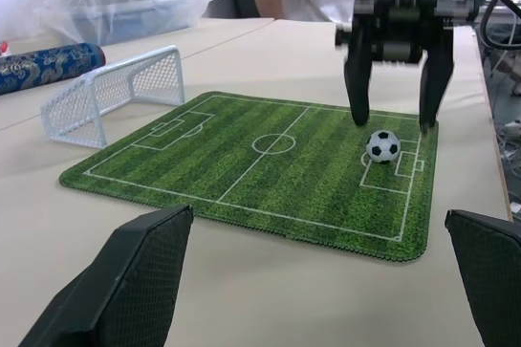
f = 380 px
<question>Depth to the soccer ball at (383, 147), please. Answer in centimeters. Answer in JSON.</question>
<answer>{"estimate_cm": 25.5}</answer>
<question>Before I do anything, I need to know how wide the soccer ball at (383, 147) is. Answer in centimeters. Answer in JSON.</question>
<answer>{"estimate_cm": 2.3}</answer>
